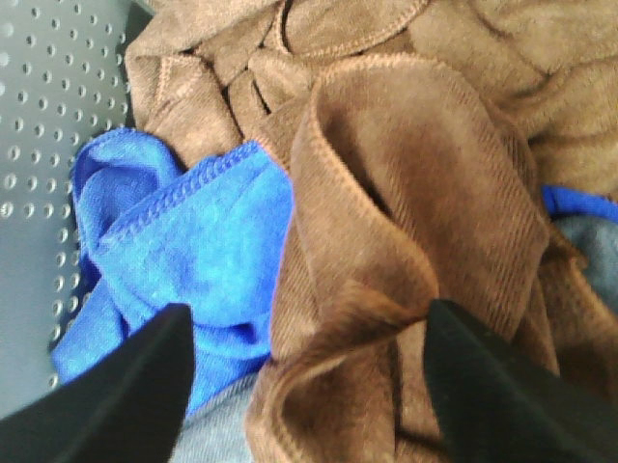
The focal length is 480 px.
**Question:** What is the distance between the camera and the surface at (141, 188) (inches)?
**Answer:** 8.2 inches.

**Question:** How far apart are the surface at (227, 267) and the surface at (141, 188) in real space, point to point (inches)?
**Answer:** 2.1 inches.

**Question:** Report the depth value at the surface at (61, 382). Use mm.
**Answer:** 200 millimeters.

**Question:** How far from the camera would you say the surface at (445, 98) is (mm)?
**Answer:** 161 millimeters.

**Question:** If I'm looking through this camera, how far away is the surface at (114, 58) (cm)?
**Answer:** 21.7 centimeters.

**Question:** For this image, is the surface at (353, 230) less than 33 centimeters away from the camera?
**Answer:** Yes.

